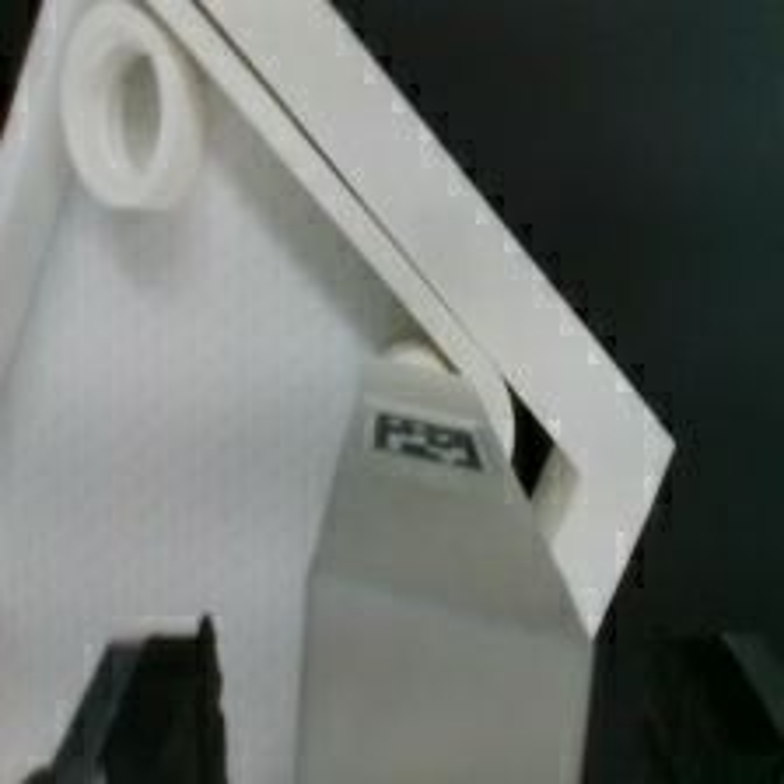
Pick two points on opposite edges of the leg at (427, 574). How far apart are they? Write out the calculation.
Real size: about 3.1 cm
Edges: (311, 568), (563, 583)
Apparent size = sqrt((563 - 311)^2 + (583 - 568)^2) = 252 px
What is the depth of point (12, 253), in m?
0.17
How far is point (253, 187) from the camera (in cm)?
18.5
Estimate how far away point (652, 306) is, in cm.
18.7
